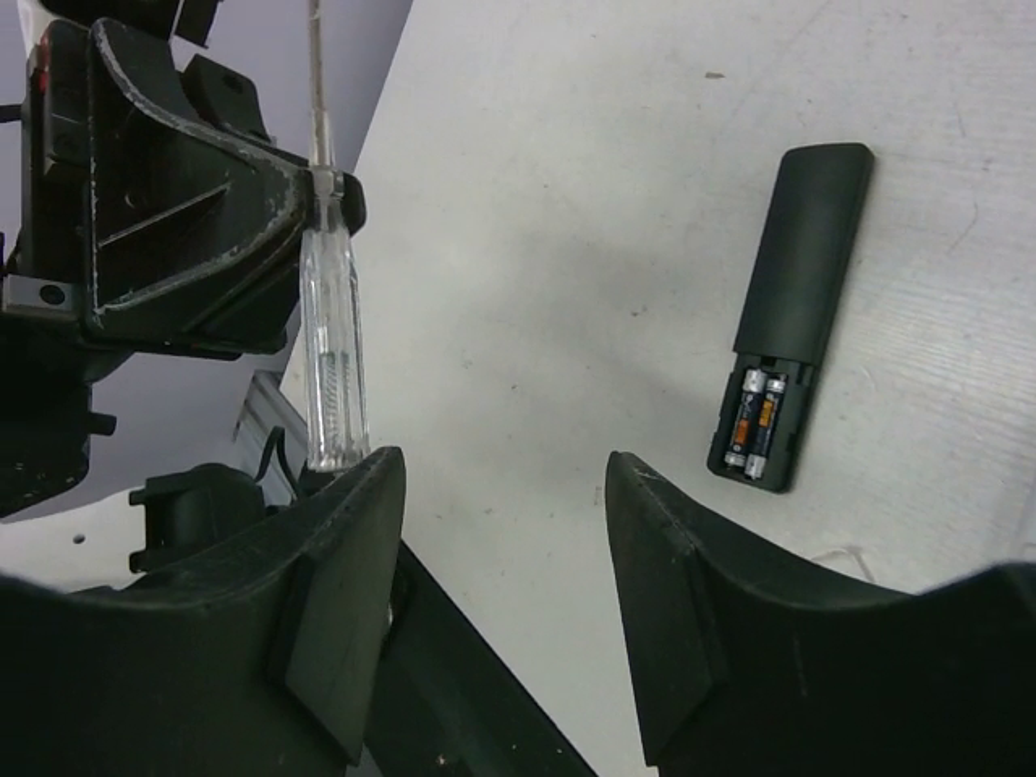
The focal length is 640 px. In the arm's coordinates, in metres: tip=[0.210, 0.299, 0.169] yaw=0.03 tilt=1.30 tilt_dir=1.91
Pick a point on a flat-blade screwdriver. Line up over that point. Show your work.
Flat-blade screwdriver: at (332, 365)
Going straight down, the gripper lands at: (808, 514)
Error right in the image ~ -0.009 m
Error up in the image ~ 0.018 m
Image right, in the arm's axes = (cos(yaw), sin(yaw)) = (cos(0.03), sin(0.03)) = (1.000, 0.030)
Image up, in the arm's axes = (-sin(yaw), cos(yaw)) = (-0.030, 1.000)
Move = error right * image right + error up * image up = -0.009 * (1.000, 0.030) + 0.018 * (-0.030, 1.000) = (-0.010, 0.018) m
Goal = tip + move = (0.210, 0.299) + (-0.010, 0.018) = (0.200, 0.317) m
Length of the move = sqrt((-0.010)**2 + 0.018**2) = 0.021 m
Lined up to begin with (within 0.02 m)? 0.021 >= 0.02, so no
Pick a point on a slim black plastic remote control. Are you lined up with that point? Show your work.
Slim black plastic remote control: at (797, 261)
Going straight down, the gripper lands at: (808, 514)
Error right in the image ~ 0.016 m
Error up in the image ~ 0.104 m
Image right, in the arm's axes = (cos(yaw), sin(yaw)) = (cos(0.03), sin(0.03)) = (1.000, 0.030)
Image up, in the arm's axes = (-sin(yaw), cos(yaw)) = (-0.030, 1.000)
Move = error right * image right + error up * image up = 0.016 * (1.000, 0.030) + 0.104 * (-0.030, 1.000) = (0.013, 0.104) m
Goal = tip + move = (0.210, 0.299) + (0.013, 0.104) = (0.223, 0.403) m
Length of the move = sqrt(0.013**2 + 0.104**2) = 0.105 m
Lined up (within 0.02 m)? 0.105 >= 0.02, so no
